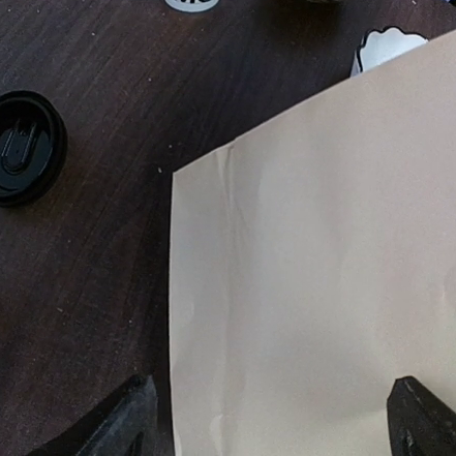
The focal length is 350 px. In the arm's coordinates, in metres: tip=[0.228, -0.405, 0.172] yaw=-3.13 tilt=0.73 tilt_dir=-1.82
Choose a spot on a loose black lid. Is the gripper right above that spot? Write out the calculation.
Loose black lid: pixel (14, 148)
Spot straight below the gripper: (223, 347)
Gap right in the picture ≈ -0.176 m
Gap up in the picture ≈ 0.137 m
Picture right, in the arm's axes = (cos(yaw), sin(yaw)) = (cos(-3.13), sin(-3.13)) = (-1.000, -0.012)
Picture up, in the arm's axes = (-sin(yaw), cos(yaw)) = (0.012, -1.000)
Move = gap right * picture right + gap up * picture up = -0.176 * (-1.000, -0.012) + 0.137 * (0.012, -1.000) = (0.178, -0.135) m
New position = tip + move = (0.228, -0.405) + (0.178, -0.135) = (0.406, -0.540) m
Length of the move = sqrt(0.178^2 + (-0.135)^2) = 0.223 m
Lined up (within 0.02 m)? 0.223 >= 0.02, so no
